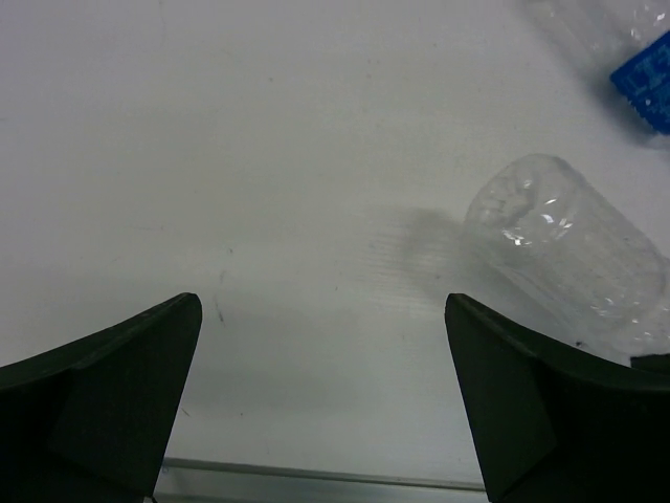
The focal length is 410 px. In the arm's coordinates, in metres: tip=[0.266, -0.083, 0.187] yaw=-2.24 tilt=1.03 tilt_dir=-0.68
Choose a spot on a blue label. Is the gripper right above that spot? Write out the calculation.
Blue label: pixel (643, 78)
Spot straight below the gripper: (329, 309)
Error right in the picture ~ 0.246 m
Error up in the picture ~ 0.174 m
Picture right, in the arm's axes = (cos(yaw), sin(yaw)) = (cos(-2.24), sin(-2.24)) = (-0.620, -0.784)
Picture up, in the arm's axes = (-sin(yaw), cos(yaw)) = (0.784, -0.620)
Move = error right * picture right + error up * picture up = 0.246 * (-0.620, -0.784) + 0.174 * (0.784, -0.620) = (-0.016, -0.301) m
New position = tip + move = (0.266, -0.083) + (-0.016, -0.301) = (0.250, -0.384) m
Distance to move = sqrt((-0.016)**2 + (-0.301)**2) = 0.301 m
Lined up (within 0.02 m)? 0.301 >= 0.02, so no
